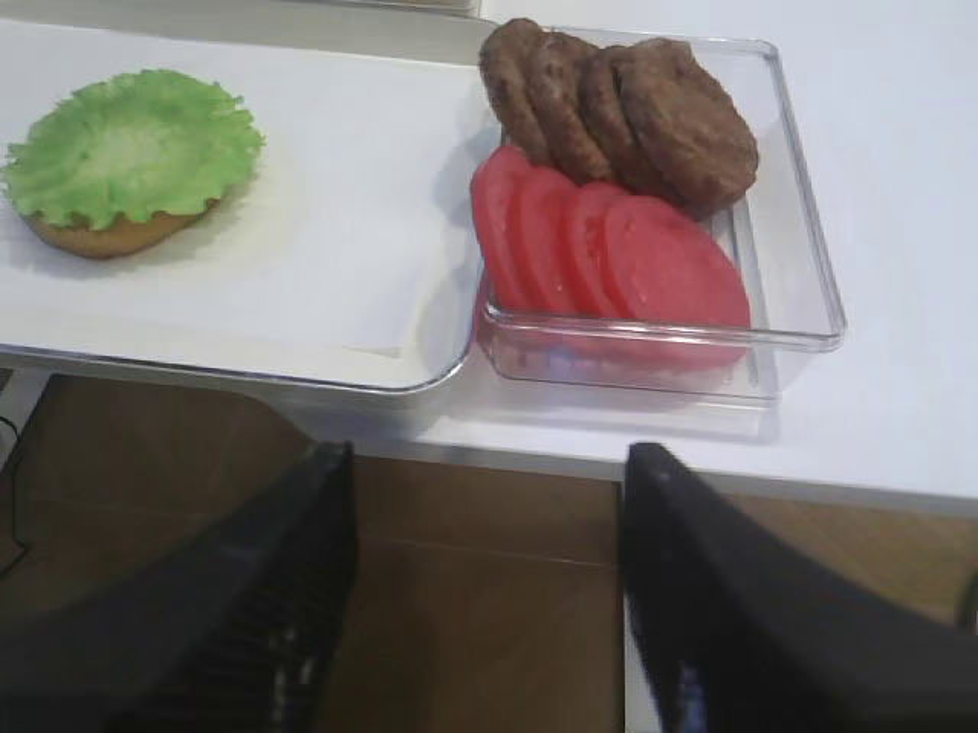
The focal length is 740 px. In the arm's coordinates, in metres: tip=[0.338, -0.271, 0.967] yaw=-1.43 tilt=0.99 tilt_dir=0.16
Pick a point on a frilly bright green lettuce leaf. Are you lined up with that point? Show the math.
Frilly bright green lettuce leaf: at (144, 144)
Spot straight below the gripper: (502, 684)
Offset right in the image ≈ -0.170 m
Offset up in the image ≈ 0.236 m
Image right, in the arm's axes = (cos(yaw), sin(yaw)) = (cos(-1.43), sin(-1.43)) = (0.140, -0.990)
Image up, in the arm's axes = (-sin(yaw), cos(yaw)) = (0.990, 0.140)
Move = offset right × image right + offset up × image up = -0.170 × (0.140, -0.990) + 0.236 × (0.990, 0.140) = (0.210, 0.201) m
Target = tip + move = (0.338, -0.271) + (0.210, 0.201) = (0.548, -0.070) m
Distance to move = √(0.210² + 0.201²) = 0.291 m
Lined up (within 0.02 m)? 0.291 ≥ 0.02, so no
